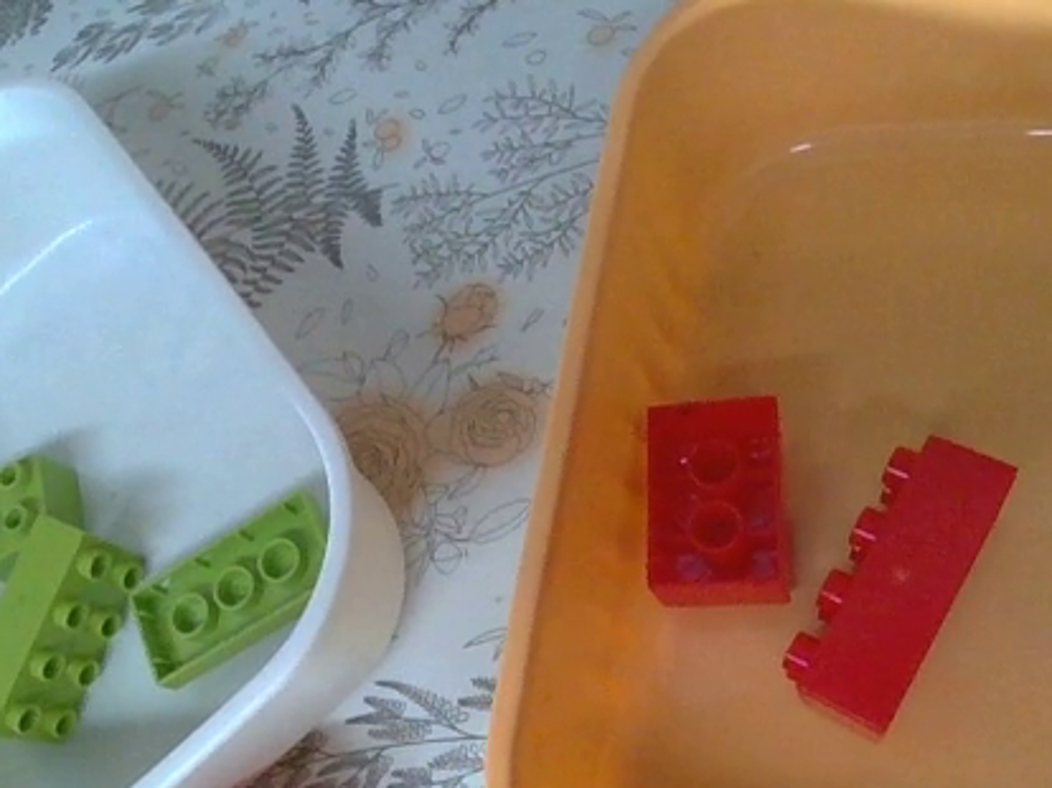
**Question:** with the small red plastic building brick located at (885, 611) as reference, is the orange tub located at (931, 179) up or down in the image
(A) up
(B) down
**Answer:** A

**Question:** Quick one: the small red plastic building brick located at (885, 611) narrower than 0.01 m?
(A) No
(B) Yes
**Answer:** A

